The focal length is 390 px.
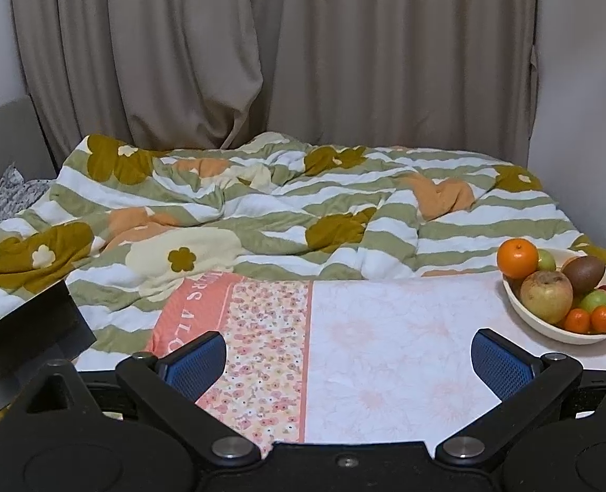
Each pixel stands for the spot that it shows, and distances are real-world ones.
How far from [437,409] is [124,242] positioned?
840 millimetres

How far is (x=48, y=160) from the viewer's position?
1.456 m

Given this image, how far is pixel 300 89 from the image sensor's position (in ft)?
4.785

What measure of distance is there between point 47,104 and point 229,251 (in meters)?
1.206

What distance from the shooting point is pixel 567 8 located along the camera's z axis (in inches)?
37.11

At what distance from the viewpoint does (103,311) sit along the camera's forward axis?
31.11 inches

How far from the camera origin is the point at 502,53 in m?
1.302

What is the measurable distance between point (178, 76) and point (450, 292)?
1.275 m

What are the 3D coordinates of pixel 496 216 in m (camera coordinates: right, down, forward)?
(0.536, -0.083, 1.001)

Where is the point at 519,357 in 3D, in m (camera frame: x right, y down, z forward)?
(0.063, 0.034, 0.100)

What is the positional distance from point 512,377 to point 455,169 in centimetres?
126.5

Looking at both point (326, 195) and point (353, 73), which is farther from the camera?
point (353, 73)

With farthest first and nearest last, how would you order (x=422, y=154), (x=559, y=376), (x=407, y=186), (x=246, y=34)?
(x=422, y=154), (x=246, y=34), (x=407, y=186), (x=559, y=376)

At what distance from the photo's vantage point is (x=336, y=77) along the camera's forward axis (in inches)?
57.12

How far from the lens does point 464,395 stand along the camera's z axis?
1.210ft

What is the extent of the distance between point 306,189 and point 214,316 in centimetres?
74.3

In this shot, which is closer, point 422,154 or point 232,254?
point 232,254

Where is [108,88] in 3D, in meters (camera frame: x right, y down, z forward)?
(-0.803, -0.627, 1.364)

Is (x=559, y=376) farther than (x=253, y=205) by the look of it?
No

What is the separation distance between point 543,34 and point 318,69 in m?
0.908

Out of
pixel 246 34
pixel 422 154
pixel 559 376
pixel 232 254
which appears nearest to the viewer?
pixel 559 376

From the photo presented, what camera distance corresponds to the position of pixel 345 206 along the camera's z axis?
1075 mm

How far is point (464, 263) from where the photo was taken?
2.710 feet
